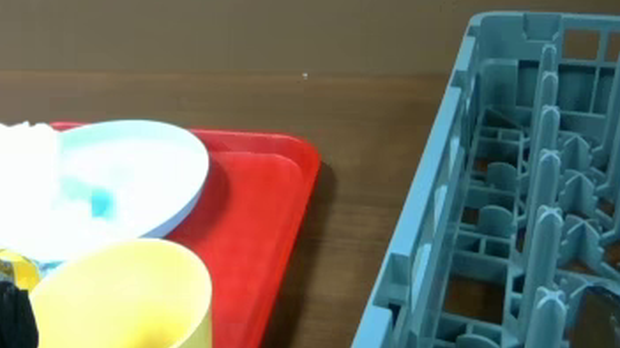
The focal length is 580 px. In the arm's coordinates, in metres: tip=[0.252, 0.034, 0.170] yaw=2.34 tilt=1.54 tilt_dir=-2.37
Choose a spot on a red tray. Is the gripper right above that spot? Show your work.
Red tray: at (264, 202)
Going straight down, the gripper lands: below the picture
Gap right in the picture ≈ -0.038 m
Gap up in the picture ≈ 0.281 m
Picture right, in the arm's axes = (cos(yaw), sin(yaw)) = (cos(2.34), sin(2.34)) = (-0.696, 0.718)
Picture up, in the arm's axes = (-sin(yaw), cos(yaw)) = (-0.718, -0.696)
Move = gap right · picture right + gap up · picture up = -0.038 · (-0.696, 0.718) + 0.281 · (-0.718, -0.696) = (-0.175, -0.223) m
Target = tip + move = (0.252, 0.034) + (-0.175, -0.223) = (0.077, -0.189) m
Length of the move = √((-0.175)² + (-0.223)²) = 0.283 m
Lined up (within 0.02 m)? 0.283 ≥ 0.02, so no
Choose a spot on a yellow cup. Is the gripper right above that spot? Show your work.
Yellow cup: at (124, 313)
Going straight down, the gripper lands: below the picture
Gap right in the picture ≈ -0.093 m
Gap up in the picture ≈ 0.131 m
Picture right, in the arm's axes = (cos(yaw), sin(yaw)) = (cos(2.34), sin(2.34)) = (-0.696, 0.718)
Picture up, in the arm's axes = (-sin(yaw), cos(yaw)) = (-0.718, -0.696)
Move = gap right · picture right + gap up · picture up = -0.093 · (-0.696, 0.718) + 0.131 · (-0.718, -0.696) = (-0.029, -0.158) m
Target = tip + move = (0.252, 0.034) + (-0.029, -0.158) = (0.223, -0.124) m
Length of the move = √((-0.029)² + (-0.158)²) = 0.161 m
Lined up (within 0.02 m)? 0.161 ≥ 0.02, so no
